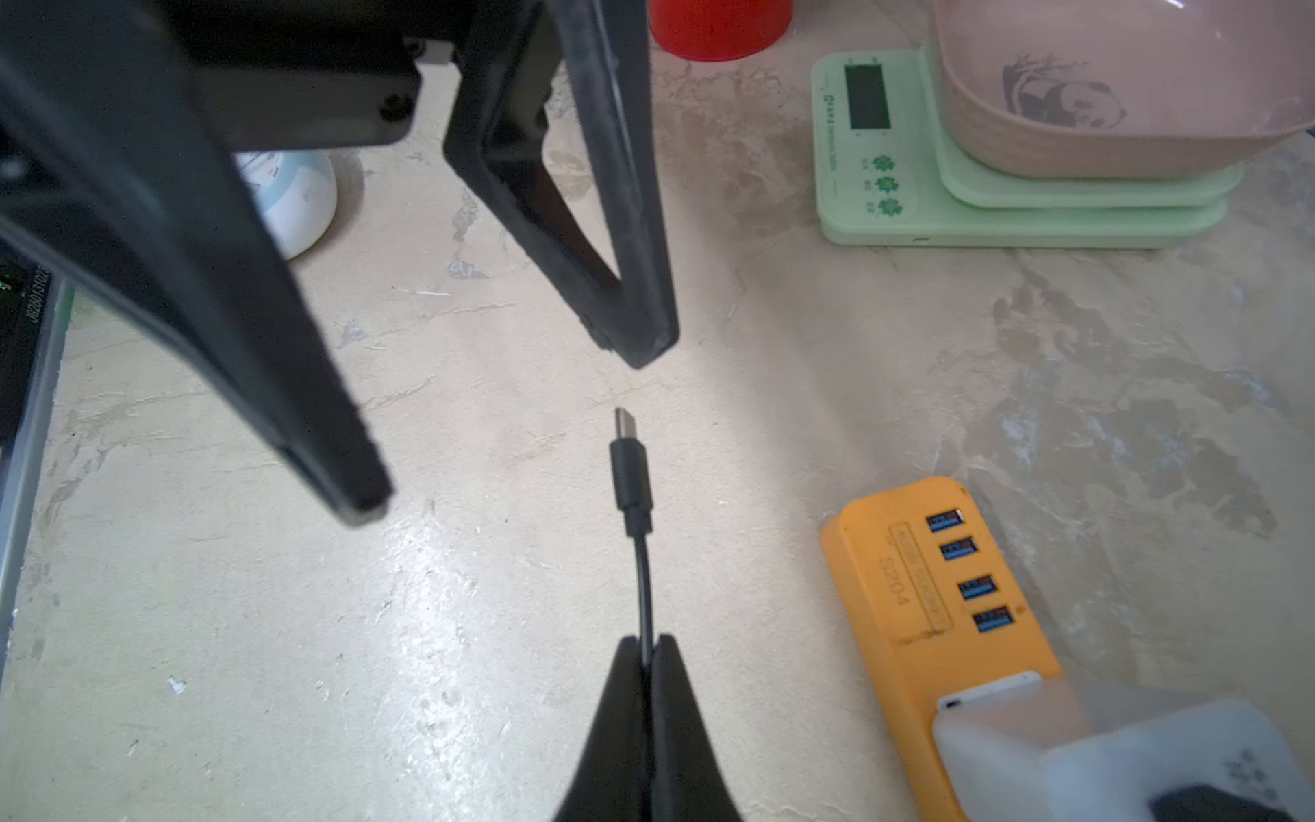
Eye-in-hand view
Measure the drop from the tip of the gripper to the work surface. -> Approximately 10.1cm.
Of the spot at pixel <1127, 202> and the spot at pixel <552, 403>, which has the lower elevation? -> The spot at pixel <552, 403>.
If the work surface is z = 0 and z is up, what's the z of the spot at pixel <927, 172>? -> Approximately 2.2cm.
